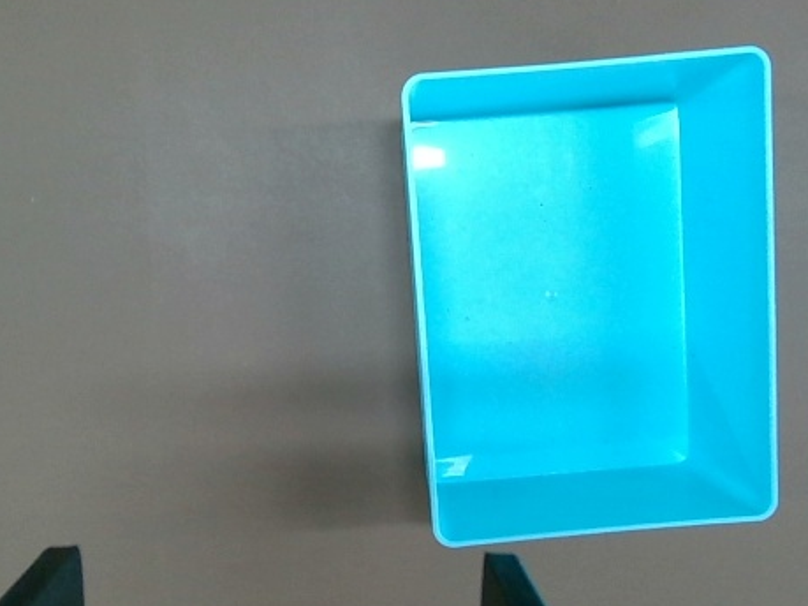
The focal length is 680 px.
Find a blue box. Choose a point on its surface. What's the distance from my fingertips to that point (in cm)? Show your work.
Where the fingertips would meet: pixel (288, 569), depth ≈ 16.4 cm
Blue box: pixel (594, 243), depth ≈ 54.9 cm
Forward = object depth - fingertip depth = 54.9 - 16.4 = 38.5 cm
Right of the fingertips ≈ 22.1 cm
Down from the fingertips ≈ -12.2 cm
Total distance = √(forward² + right² + down²) = √(38.5² + 22.1² + (-12.2)²) = 46.0 cm
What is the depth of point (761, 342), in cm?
46.9
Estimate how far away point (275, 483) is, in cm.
56.7
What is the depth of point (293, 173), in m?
0.541
